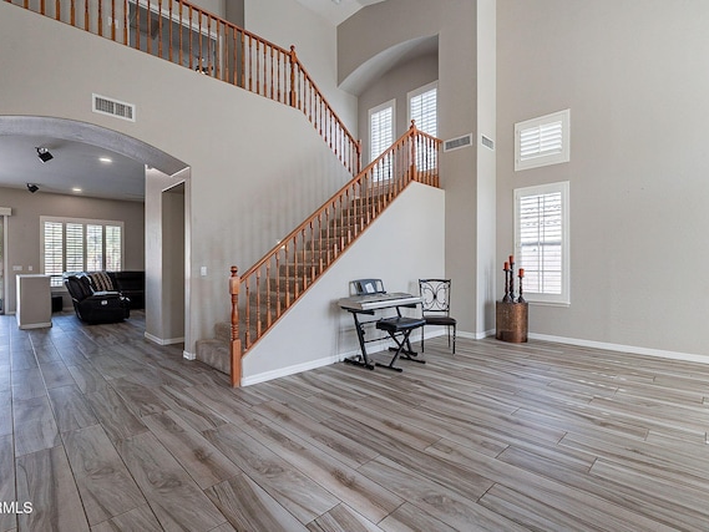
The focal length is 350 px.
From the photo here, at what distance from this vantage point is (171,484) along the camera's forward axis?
1966mm

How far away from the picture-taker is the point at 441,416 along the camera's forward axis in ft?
9.52

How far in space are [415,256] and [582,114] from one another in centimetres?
321

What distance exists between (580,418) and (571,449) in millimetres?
608

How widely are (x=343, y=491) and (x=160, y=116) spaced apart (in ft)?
14.1

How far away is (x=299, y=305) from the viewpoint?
161 inches

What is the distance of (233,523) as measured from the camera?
1.68 metres

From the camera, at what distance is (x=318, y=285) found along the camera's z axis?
4.26 m

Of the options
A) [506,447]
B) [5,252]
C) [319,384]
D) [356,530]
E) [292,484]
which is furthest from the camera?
[5,252]

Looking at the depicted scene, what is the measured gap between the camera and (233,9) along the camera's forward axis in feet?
21.2

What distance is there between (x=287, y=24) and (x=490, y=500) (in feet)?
26.9

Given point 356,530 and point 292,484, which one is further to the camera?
point 292,484

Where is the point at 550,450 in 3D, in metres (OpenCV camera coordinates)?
(1.31, 1.24, 2.41)

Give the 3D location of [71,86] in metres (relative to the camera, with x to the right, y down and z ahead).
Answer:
(-2.82, -1.79, 3.37)

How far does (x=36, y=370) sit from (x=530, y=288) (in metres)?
7.02

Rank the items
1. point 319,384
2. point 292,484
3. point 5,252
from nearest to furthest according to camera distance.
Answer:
1. point 292,484
2. point 319,384
3. point 5,252

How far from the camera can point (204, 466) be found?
84.5 inches

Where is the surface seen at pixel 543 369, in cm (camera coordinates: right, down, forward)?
(221, 121, 419)

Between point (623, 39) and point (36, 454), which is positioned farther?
point (623, 39)

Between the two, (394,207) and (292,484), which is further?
(394,207)

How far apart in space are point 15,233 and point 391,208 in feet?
33.7

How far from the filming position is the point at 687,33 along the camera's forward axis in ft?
15.0

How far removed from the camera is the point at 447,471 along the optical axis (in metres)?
2.15
